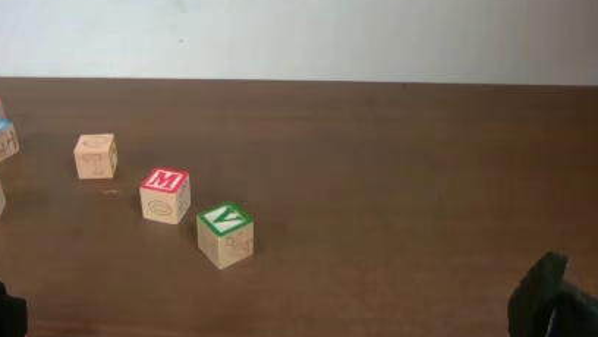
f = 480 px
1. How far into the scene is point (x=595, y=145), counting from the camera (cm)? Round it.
52 cm or so.
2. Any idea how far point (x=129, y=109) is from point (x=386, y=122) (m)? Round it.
I'd say 0.29 m.
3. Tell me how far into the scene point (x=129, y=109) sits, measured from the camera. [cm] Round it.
I'd say 53 cm.
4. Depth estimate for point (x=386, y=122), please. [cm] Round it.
Close to 54 cm.
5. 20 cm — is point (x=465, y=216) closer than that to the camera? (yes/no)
no
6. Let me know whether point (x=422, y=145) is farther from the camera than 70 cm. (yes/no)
no
